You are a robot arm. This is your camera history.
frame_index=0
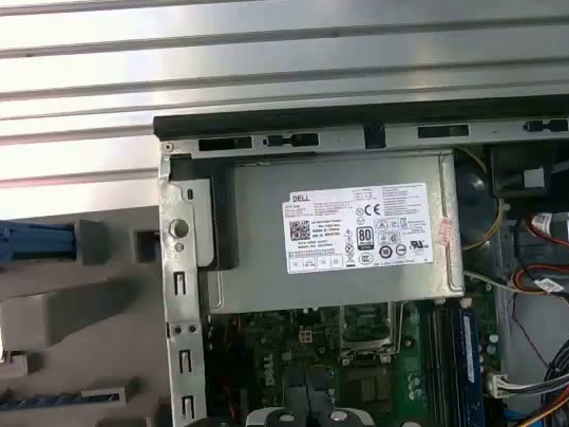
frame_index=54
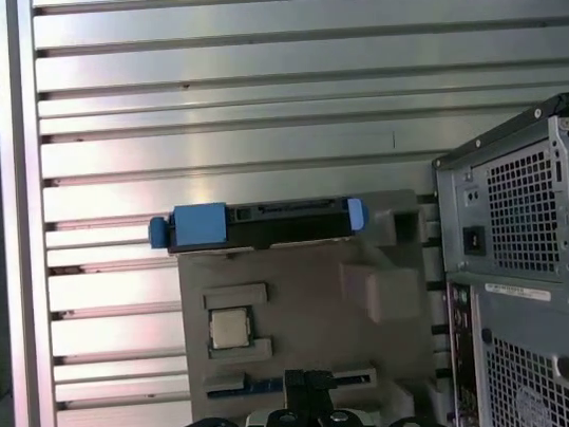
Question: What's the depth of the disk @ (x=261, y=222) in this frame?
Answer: 224 mm

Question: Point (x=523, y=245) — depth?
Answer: 280 mm

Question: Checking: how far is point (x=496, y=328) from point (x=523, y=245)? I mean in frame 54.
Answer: 61 mm

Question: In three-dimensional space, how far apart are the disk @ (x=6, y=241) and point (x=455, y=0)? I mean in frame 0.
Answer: 424 mm

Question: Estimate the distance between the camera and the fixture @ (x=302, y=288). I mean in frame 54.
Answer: 369 mm

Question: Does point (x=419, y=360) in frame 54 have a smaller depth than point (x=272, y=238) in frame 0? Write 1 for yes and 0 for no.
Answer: 0

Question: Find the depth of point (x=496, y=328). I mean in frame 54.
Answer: 291 mm

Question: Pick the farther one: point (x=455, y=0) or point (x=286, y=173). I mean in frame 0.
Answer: Point (x=455, y=0)

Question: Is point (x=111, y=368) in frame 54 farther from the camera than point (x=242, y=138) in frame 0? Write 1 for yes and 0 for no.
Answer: 1

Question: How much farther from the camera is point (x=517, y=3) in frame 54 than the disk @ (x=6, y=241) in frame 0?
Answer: 162 mm

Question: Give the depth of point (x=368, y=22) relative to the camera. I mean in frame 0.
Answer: 398 mm

